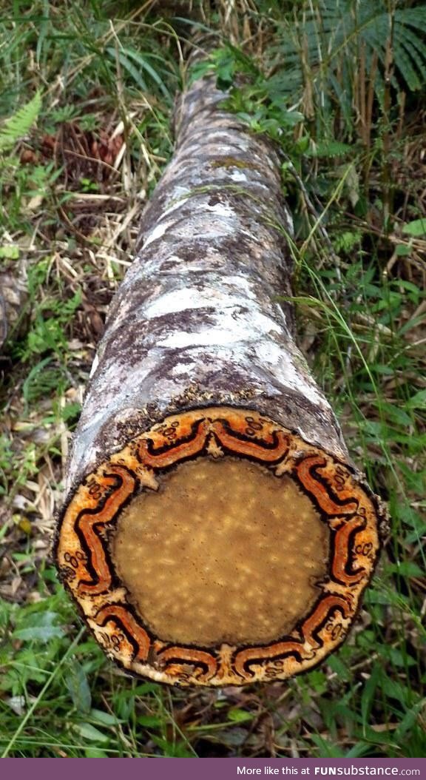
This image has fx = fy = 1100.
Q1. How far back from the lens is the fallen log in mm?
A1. 820 mm

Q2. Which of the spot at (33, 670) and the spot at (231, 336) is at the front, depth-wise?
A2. the spot at (231, 336)

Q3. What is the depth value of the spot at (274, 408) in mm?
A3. 825 mm

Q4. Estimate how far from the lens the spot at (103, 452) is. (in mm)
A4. 826 mm

